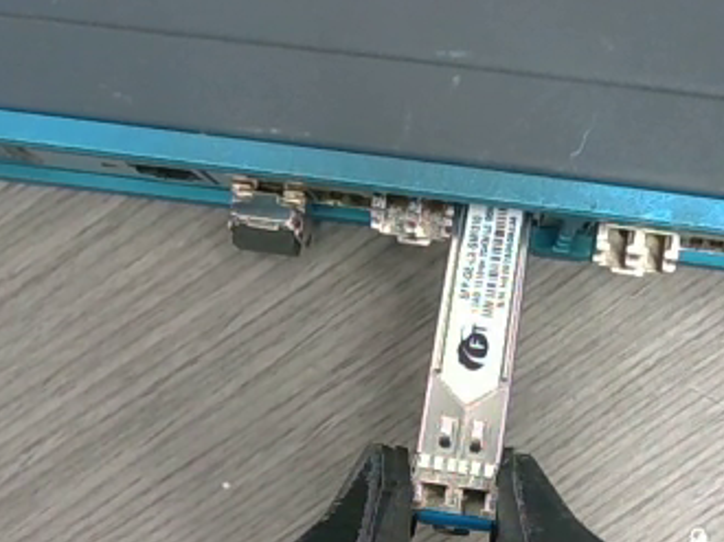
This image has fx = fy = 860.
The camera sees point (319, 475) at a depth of 174 mm.
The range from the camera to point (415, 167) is 138 mm.
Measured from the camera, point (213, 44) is 147 mm away.
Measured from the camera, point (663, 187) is 132 mm away.
